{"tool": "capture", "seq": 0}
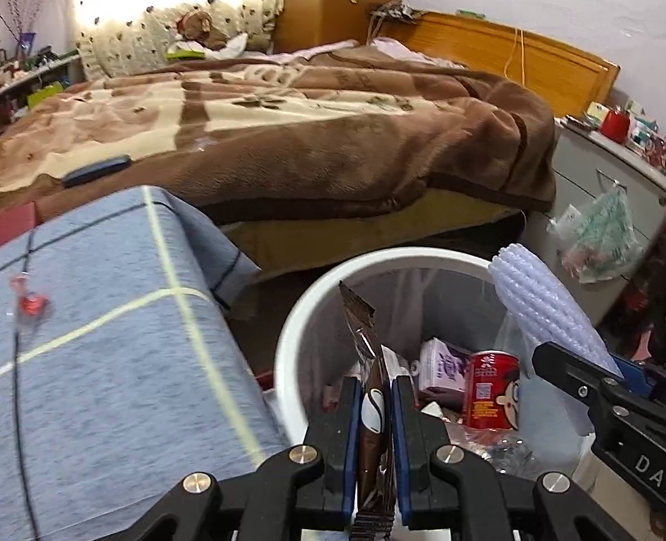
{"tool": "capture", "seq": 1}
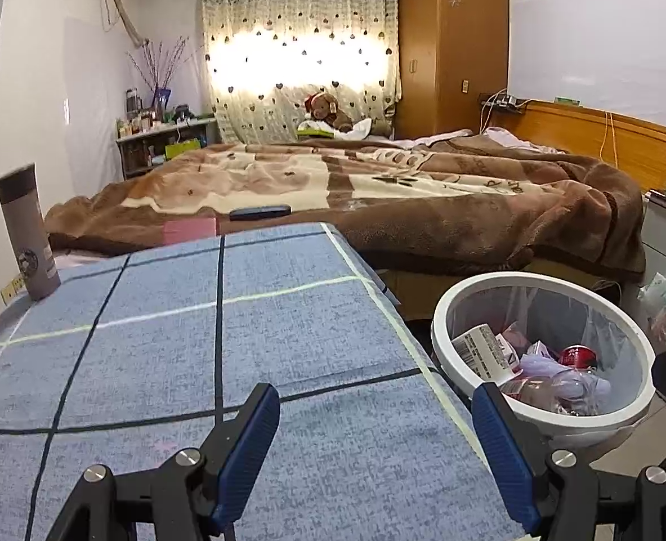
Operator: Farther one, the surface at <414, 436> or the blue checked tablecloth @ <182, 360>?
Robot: the blue checked tablecloth @ <182, 360>
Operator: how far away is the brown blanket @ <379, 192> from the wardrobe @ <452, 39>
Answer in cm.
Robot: 156.9 centimeters
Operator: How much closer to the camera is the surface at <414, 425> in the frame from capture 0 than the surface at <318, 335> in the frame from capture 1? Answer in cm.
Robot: 21.5 centimeters
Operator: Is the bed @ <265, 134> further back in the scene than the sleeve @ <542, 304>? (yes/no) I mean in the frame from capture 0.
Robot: yes
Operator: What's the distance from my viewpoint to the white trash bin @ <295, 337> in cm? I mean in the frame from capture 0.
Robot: 21.4 centimeters
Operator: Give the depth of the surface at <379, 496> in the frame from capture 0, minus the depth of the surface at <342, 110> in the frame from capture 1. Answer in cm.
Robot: -241.6 centimeters
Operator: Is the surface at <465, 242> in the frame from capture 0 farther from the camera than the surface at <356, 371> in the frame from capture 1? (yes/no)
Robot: yes
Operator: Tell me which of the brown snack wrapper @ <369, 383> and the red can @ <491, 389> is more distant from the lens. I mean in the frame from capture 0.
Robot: the red can
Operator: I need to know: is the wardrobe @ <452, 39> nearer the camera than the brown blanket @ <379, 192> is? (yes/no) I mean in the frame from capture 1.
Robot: no
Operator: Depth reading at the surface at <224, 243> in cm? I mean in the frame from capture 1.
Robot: 49.9 centimeters
